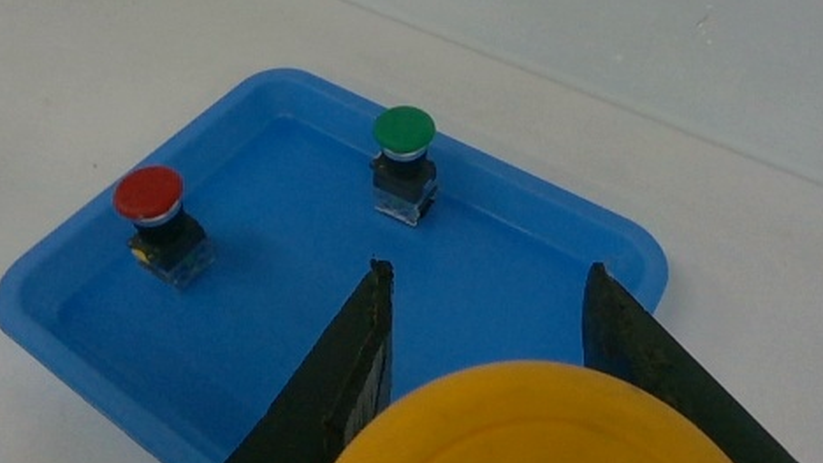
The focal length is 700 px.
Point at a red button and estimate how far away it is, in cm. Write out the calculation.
Pixel: (148, 194)
Edge pixels: (115, 193), (182, 193)
Size in pixels = 182 - 115 = 67 px
True size ~ 3.7 cm
Distance from the camera = focal length * true size / size in pixels = 700 * 3.7 / 67 = 38.7 cm
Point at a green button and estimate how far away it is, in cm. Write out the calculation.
Pixel: (401, 129)
Edge pixels: (373, 130), (435, 130)
Size in pixels = 435 - 373 = 62 px
True size ~ 3.7 cm
Distance from the camera = focal length * true size / size in pixels = 700 * 3.7 / 62 = 41.8 cm
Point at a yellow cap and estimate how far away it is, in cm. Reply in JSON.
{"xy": [531, 449], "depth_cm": 6.2}
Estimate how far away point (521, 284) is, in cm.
43.2
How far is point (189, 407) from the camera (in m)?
0.375
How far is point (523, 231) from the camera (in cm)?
45.9
